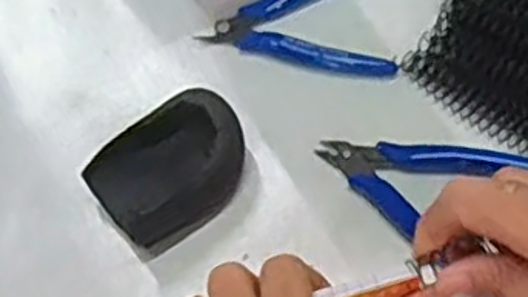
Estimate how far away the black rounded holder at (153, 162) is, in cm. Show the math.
Edges: (106, 216), (240, 124)
Actual size ≈ 8.9 cm
Size in the image = √((240 − 106)² + (216 − 124)²) = 163 px
Focal length ≈ 910 px
Depth = focal length × actual size ÷ size in the image = 910 × 8.9 ÷ 163 = 49.7 cm
